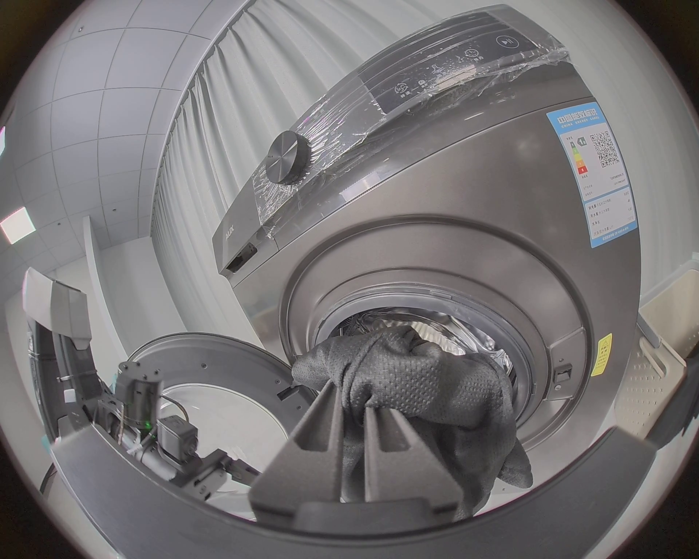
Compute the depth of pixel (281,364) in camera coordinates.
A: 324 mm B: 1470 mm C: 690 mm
A: 324 mm
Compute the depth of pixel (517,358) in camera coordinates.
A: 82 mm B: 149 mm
B: 149 mm
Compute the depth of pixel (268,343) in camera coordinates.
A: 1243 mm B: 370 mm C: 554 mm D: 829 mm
B: 370 mm
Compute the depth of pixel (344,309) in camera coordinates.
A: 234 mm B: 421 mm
A: 234 mm
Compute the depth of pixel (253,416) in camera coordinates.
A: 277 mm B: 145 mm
A: 277 mm
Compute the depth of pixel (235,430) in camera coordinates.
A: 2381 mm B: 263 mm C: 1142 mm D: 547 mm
B: 263 mm
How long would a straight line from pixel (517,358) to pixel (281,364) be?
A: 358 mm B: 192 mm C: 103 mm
A: 358 mm
